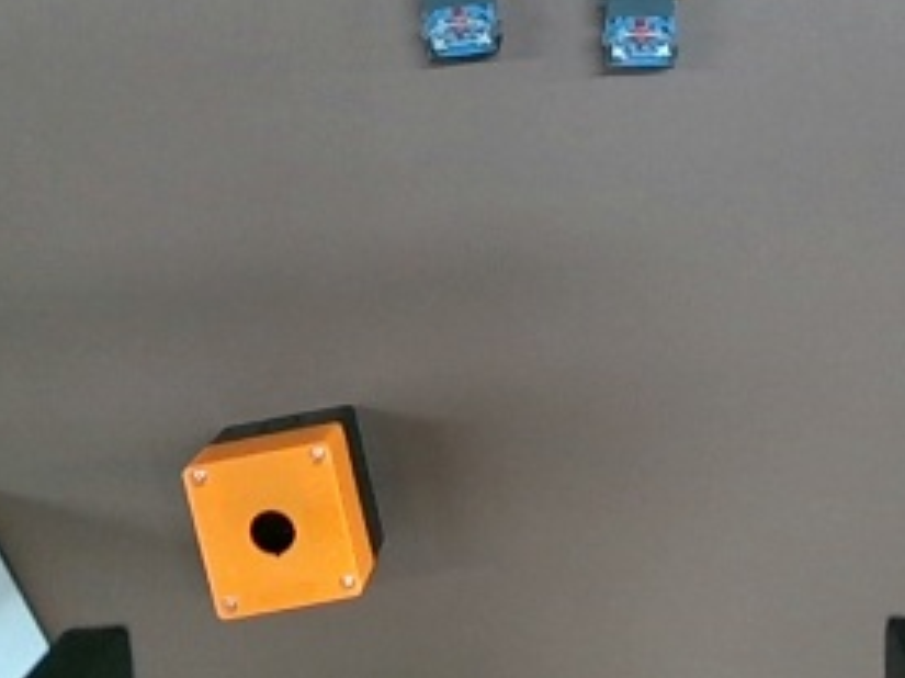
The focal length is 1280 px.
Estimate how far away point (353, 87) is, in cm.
64.2
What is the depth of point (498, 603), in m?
0.673
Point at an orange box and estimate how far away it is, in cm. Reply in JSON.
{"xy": [278, 495], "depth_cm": 60.5}
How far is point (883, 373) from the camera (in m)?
0.654
